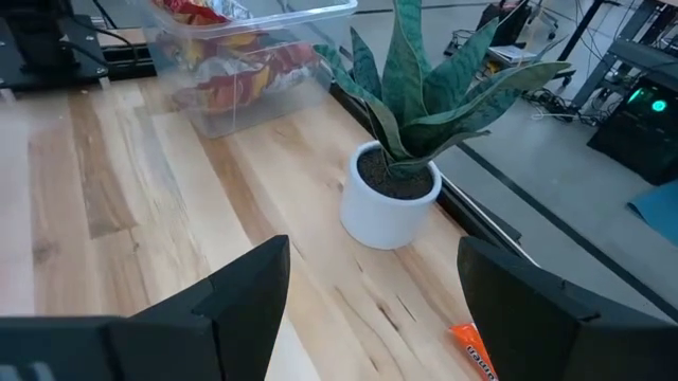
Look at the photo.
whats the distance gripper tips -> the potted plant at (407, 138)
Use centimeters. A rough figure will do.
20 cm
